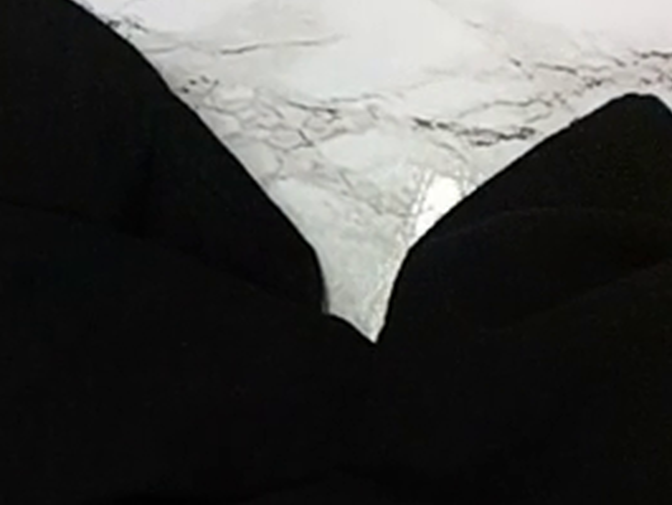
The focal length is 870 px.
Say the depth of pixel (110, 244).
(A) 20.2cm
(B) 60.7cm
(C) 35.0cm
(A)
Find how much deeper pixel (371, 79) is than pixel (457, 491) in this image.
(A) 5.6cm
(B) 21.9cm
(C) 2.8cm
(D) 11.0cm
(A)
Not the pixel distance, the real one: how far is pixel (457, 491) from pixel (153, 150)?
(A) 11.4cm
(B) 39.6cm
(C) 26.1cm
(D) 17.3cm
(A)
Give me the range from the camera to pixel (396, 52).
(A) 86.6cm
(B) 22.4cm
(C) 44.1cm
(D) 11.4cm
(B)
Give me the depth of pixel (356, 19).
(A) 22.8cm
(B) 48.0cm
(A)
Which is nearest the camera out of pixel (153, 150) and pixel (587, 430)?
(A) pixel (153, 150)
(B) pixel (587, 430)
(B)
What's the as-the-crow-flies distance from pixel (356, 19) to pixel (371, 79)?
1.8cm.
